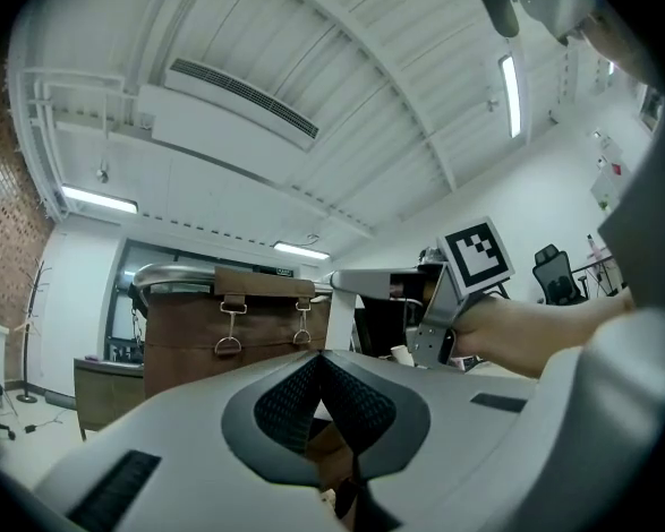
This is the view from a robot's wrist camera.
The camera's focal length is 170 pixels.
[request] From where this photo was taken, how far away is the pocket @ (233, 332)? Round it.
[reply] Approximately 18 cm.
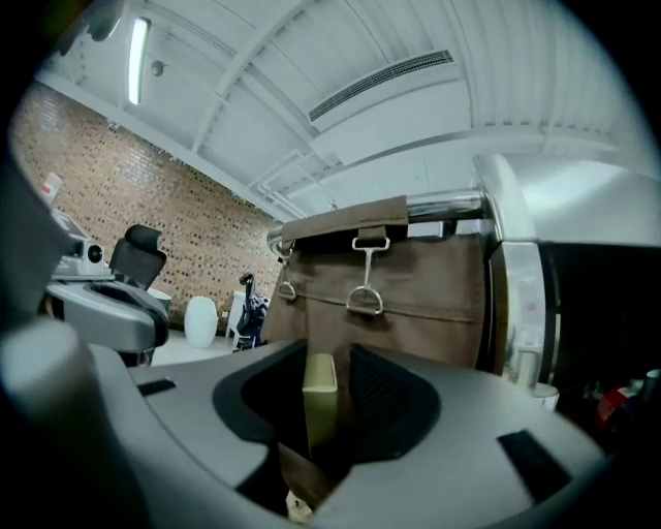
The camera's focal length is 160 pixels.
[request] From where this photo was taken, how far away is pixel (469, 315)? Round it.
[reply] Approximately 8 cm.
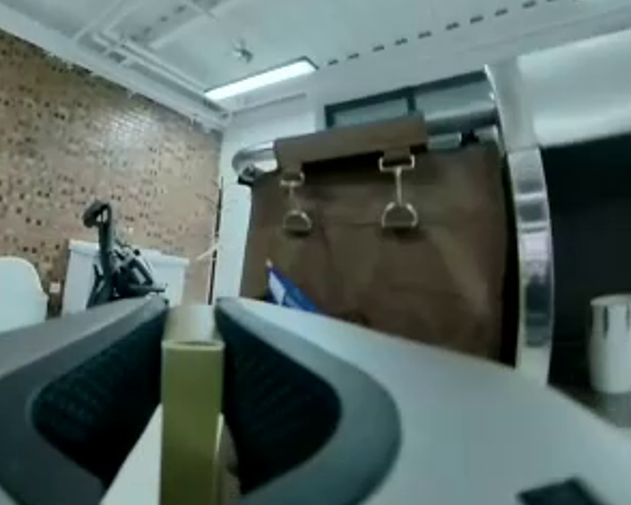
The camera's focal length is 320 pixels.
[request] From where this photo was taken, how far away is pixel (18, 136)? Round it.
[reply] Approximately 172 cm.
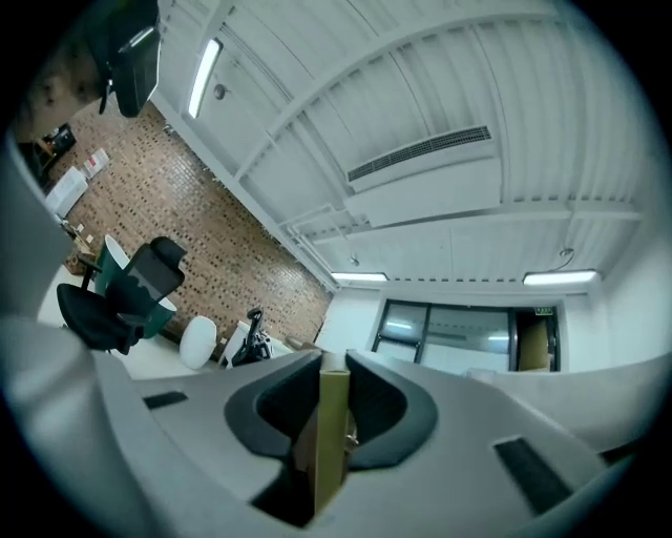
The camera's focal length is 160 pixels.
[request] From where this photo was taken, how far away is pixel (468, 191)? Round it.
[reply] Approximately 110 cm.
